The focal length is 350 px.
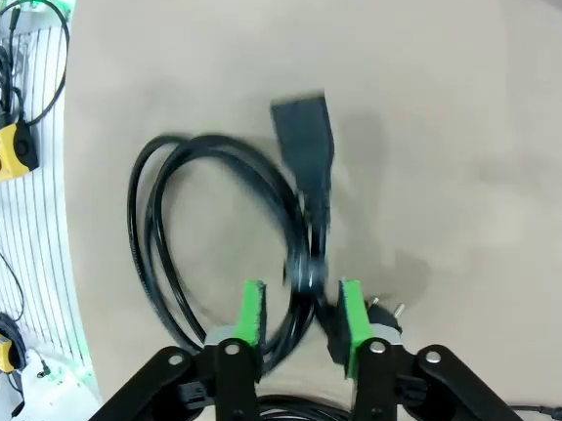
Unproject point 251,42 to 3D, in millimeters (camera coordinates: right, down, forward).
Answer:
(-17, -99, 192)

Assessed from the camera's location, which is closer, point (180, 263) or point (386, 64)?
point (386, 64)

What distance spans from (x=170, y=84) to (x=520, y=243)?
0.793 ft

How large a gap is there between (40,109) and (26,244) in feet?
0.82

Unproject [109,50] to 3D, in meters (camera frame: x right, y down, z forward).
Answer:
(-0.123, -0.116, 0.217)

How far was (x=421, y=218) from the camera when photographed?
7.66 inches

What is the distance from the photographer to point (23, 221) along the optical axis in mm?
506

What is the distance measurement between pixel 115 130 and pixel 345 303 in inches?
7.93

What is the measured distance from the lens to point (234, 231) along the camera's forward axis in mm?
229

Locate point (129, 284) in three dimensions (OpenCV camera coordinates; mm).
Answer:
(-125, 60, 269)

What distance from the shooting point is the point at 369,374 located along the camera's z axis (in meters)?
0.09

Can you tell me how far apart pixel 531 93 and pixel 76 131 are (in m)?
0.31

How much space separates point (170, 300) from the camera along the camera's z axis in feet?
0.86

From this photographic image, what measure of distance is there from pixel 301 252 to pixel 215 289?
12.3 cm

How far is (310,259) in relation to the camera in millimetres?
143

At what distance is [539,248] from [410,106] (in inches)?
4.72

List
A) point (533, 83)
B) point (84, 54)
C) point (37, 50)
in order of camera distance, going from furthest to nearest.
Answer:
point (37, 50), point (84, 54), point (533, 83)

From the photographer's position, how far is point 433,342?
213mm

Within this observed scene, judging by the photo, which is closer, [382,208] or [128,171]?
[382,208]

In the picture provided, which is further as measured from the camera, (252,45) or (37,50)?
(37,50)

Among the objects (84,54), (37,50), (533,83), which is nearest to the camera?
(533,83)

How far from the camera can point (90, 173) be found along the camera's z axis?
0.25 metres

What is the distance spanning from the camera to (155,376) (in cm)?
8.9
